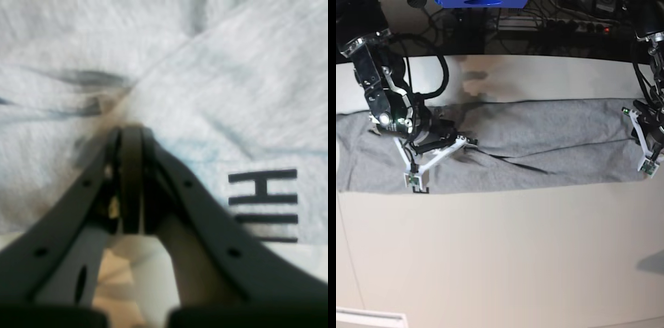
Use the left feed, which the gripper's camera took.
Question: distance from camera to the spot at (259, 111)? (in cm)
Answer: About 14 centimeters.

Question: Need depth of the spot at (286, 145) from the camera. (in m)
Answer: It's 0.14 meters away.

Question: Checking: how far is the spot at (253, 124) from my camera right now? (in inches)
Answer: I'd say 5 inches.

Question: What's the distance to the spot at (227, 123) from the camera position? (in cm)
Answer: Roughly 14 centimeters.

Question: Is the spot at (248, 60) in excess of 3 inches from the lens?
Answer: yes

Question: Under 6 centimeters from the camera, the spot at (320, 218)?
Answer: no

